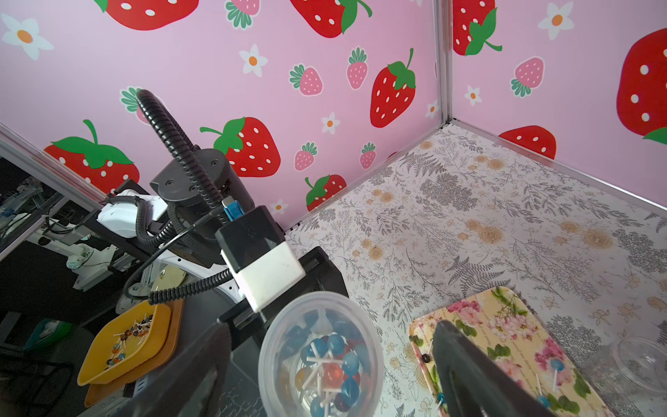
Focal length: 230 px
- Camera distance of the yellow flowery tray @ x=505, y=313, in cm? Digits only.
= 43.6
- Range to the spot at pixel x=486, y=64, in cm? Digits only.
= 64.2
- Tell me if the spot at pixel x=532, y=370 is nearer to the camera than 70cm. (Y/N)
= Y.
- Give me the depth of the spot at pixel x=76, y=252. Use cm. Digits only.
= 101.2
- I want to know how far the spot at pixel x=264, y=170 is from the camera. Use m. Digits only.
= 0.718
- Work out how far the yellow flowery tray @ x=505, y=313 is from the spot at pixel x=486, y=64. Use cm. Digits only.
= 59.7
